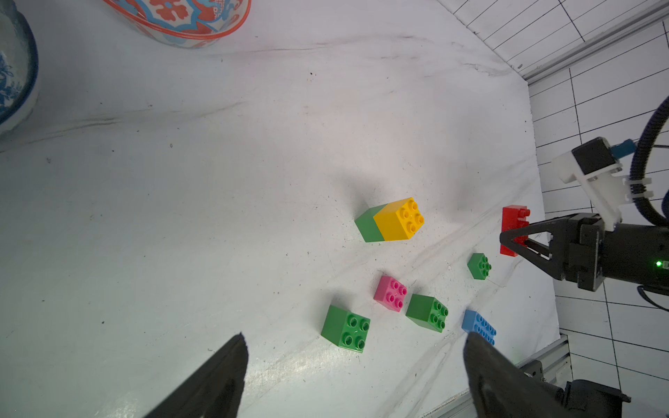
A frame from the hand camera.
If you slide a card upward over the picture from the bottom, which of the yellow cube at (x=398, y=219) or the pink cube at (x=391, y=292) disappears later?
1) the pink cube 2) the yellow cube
2) the yellow cube
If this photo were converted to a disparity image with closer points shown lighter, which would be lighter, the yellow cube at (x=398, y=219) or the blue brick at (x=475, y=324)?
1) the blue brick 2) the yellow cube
2) the yellow cube
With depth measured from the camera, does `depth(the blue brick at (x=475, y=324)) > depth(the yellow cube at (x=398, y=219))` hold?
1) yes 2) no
1) yes
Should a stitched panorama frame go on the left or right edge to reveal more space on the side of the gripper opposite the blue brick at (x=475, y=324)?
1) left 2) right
1) left
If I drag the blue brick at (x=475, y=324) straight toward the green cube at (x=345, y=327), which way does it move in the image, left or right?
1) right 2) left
2) left
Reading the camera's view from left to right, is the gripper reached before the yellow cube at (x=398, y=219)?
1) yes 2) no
1) yes
